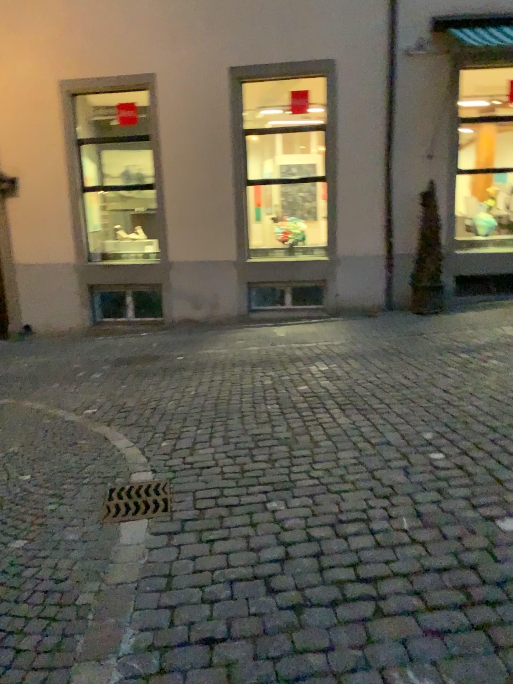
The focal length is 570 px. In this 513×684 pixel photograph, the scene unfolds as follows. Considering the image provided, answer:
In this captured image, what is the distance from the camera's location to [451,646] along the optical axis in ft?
6.41

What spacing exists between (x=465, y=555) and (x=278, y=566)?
826mm

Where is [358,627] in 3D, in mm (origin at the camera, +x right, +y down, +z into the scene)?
(379, 1082, 2086)

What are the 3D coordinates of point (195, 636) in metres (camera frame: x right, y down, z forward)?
(-0.23, 1.13, 2.12)

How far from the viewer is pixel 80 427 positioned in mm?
4773

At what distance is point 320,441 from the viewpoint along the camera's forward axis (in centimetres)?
417

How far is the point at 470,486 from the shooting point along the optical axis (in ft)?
10.4

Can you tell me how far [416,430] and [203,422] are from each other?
5.76 feet

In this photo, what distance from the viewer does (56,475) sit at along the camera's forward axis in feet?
12.3

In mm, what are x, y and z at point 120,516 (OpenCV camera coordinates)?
(-746, 1000, 3121)

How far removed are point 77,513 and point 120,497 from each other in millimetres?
277

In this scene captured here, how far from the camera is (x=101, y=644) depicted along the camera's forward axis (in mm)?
2105

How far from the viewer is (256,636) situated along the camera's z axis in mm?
2094

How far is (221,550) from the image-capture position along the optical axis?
2.71 m

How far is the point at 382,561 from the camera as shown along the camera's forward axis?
2.50m

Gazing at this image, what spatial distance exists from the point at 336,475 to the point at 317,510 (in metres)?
0.49

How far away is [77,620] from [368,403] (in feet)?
10.5
